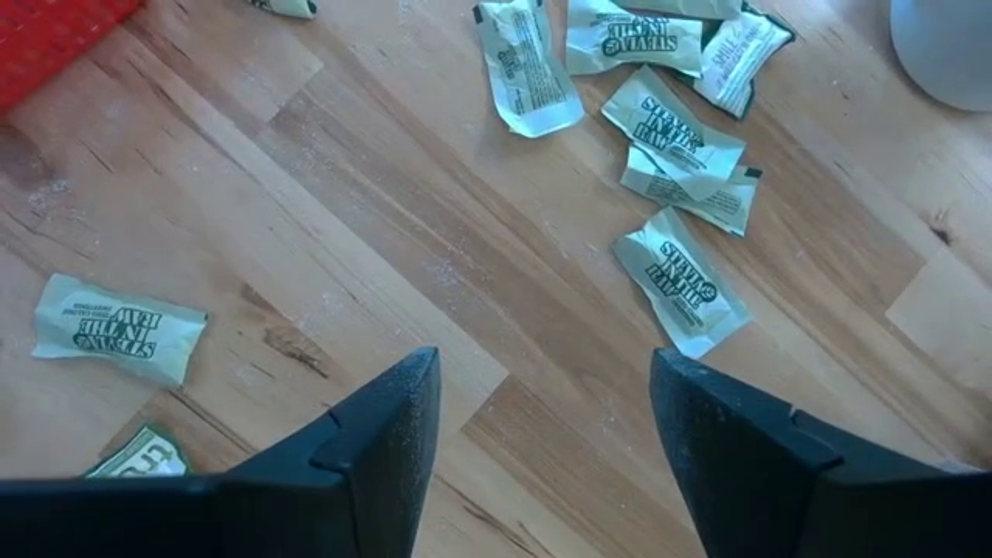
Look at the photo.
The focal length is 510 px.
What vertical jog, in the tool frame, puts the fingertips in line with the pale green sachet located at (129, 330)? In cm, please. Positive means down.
3.2
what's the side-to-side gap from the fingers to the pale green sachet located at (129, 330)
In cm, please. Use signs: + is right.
-15.7
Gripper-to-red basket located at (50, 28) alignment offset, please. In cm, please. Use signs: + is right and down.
[-17.6, -7.8]
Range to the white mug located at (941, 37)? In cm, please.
20.9
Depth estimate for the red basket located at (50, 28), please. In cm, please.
18.2
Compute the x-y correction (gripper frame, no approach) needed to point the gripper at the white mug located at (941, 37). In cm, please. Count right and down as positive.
[17.2, -7.7]
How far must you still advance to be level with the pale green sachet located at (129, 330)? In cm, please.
8.0
